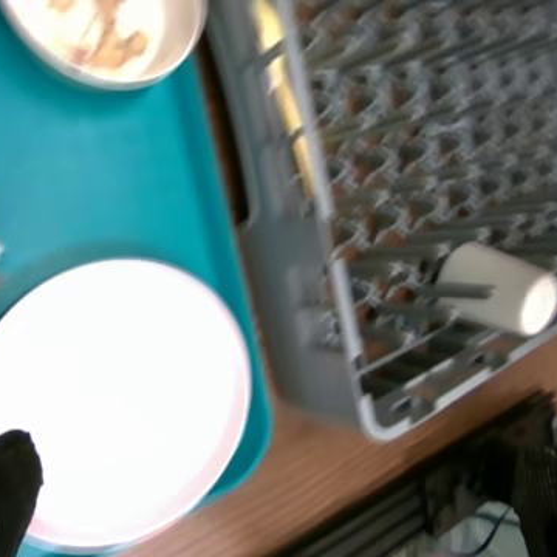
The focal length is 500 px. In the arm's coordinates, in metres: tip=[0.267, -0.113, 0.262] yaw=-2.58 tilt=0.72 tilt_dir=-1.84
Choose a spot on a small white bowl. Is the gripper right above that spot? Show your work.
Small white bowl: at (175, 36)
Going straight down, the gripper lands at: (49, 331)
Offset right in the image: about 0.072 m
Offset up in the image: about 0.197 m
Image right, in the arm's axes = (cos(yaw), sin(yaw)) = (cos(-2.58), sin(-2.58)) = (-0.846, -0.533)
Image up, in the arm's axes = (-sin(yaw), cos(yaw)) = (0.533, -0.846)
Move = offset right * image right + offset up * image up = 0.072 * (-0.846, -0.533) + 0.197 * (0.533, -0.846) = (0.044, -0.205) m
Goal = tip + move = (0.267, -0.113) + (0.044, -0.205) = (0.311, -0.318) m
Length of the move = sqrt(0.044^2 + (-0.205)^2) = 0.210 m
Lined up (within 0.02 m)? 0.210 >= 0.02, so no
